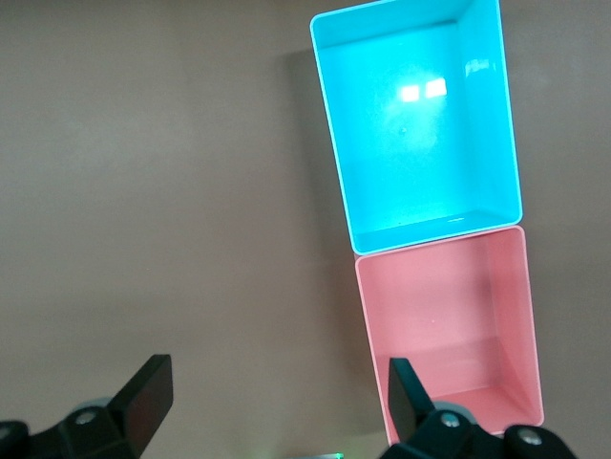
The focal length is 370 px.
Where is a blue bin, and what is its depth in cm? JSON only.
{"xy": [412, 71], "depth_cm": 57.6}
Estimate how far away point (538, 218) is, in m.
0.610
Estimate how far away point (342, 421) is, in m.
0.670
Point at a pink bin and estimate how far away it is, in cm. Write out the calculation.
Pixel: (449, 306)
Endpoints: (372, 354), (533, 324)
Size in pixels = sqrt((533 - 372)^2 + (354 - 324)^2) = 164 px
Physical size ≈ 25.7 cm
Distance from the camera = focal length * physical size / size in pixels = 370 * 25.7 / 164 = 58.0 cm
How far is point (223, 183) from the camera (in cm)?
60.0
